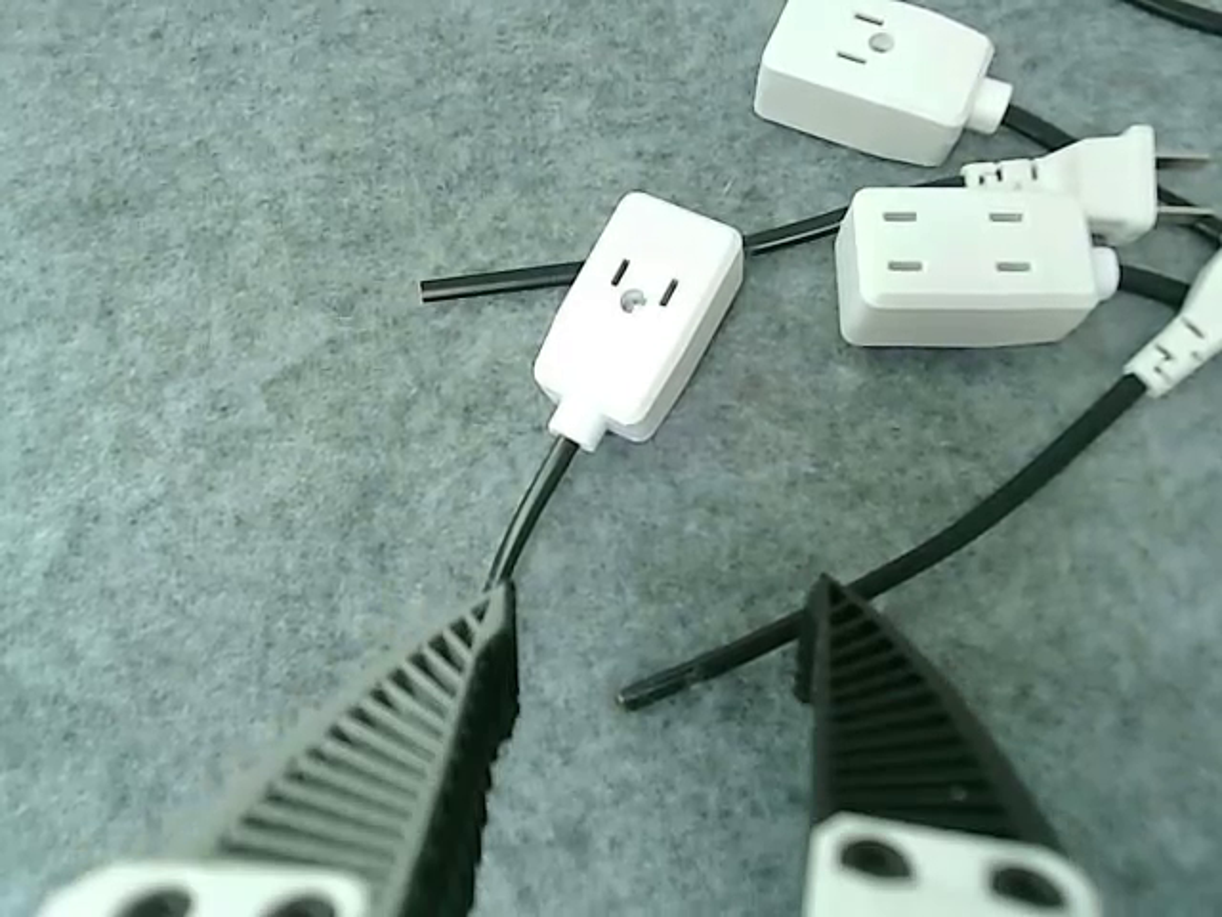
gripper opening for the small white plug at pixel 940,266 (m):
0.03
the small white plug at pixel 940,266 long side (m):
0.06
